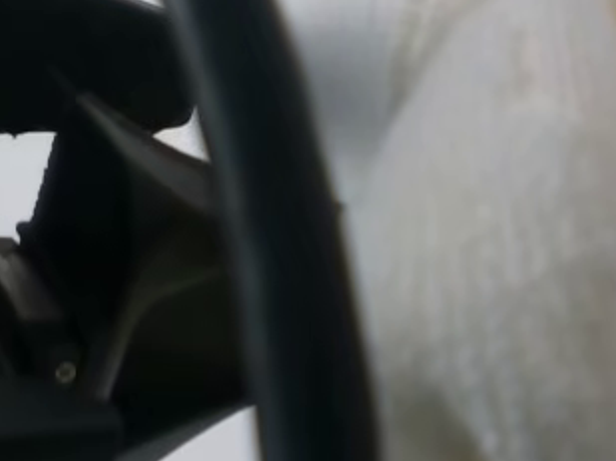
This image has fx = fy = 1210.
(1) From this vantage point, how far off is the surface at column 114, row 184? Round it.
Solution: approx. 14 cm
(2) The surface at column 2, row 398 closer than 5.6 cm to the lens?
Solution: no
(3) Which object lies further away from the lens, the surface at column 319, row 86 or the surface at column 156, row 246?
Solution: the surface at column 319, row 86
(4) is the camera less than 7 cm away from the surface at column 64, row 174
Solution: no
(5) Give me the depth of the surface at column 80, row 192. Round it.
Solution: approx. 15 cm
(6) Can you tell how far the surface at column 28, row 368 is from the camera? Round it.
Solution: approx. 13 cm
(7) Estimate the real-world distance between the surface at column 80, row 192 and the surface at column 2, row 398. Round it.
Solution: approx. 3 cm
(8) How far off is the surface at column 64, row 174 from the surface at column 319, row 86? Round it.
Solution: approx. 8 cm
